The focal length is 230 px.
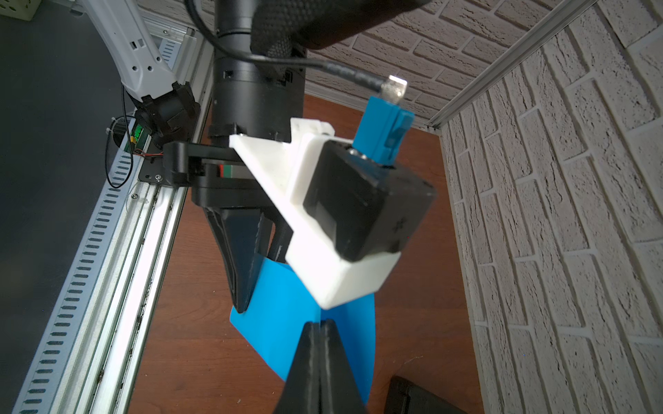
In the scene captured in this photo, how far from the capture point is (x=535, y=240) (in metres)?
0.516

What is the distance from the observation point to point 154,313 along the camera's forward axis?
0.394 meters

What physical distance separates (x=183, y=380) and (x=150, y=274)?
0.173 m

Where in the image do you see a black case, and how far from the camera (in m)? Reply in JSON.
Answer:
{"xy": [411, 395], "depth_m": 0.432}

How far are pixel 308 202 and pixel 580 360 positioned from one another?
0.652 m

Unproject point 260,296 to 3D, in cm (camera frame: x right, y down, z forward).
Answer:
(-4.2, 6.0, 16.1)

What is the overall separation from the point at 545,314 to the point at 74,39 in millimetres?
1124

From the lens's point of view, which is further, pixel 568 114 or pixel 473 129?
pixel 473 129

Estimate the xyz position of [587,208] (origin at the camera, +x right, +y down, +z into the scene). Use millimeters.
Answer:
(515, 9, 446)

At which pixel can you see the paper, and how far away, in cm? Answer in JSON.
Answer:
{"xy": [279, 322], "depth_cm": 13.8}

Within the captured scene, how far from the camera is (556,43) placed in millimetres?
532

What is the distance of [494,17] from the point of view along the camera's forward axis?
544 mm

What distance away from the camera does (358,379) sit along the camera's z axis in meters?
0.108

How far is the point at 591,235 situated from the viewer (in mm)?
436

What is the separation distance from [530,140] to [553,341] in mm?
409

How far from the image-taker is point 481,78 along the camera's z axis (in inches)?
26.58

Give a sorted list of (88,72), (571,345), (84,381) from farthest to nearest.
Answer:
(88,72) > (571,345) > (84,381)

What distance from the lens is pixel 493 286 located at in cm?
58.5
